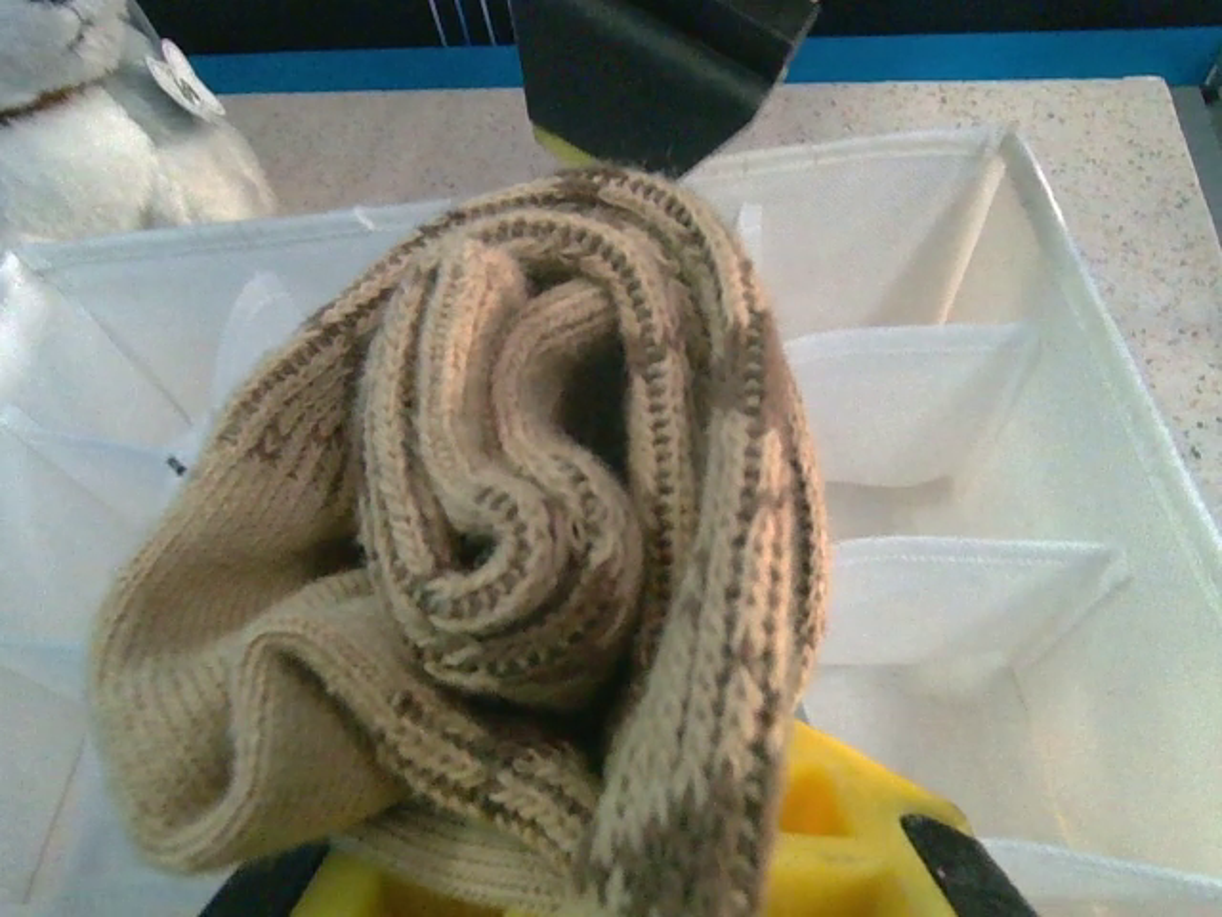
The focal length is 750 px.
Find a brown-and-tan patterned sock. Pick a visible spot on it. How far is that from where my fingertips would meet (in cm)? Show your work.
Where the fingertips would meet: at (620, 730), depth ≈ 9.3 cm
Brown-and-tan patterned sock: at (503, 520), depth ≈ 5.8 cm
Ahead = object depth − fingertip depth = 5.8 − 9.3 = -3.5 cm
Right of the fingertips ≈ -1.0 cm
Down from the fingertips ≈ -2.9 cm
Straight-line distance = √(ahead² + right² + down²) = √((-3.5)² + (-1.0)² + (-2.9)²) = 4.7 cm
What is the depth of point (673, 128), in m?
0.16
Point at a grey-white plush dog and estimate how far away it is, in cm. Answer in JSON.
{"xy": [107, 151], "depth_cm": 30.7}
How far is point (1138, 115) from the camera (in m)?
0.37
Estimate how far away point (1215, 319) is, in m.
0.29
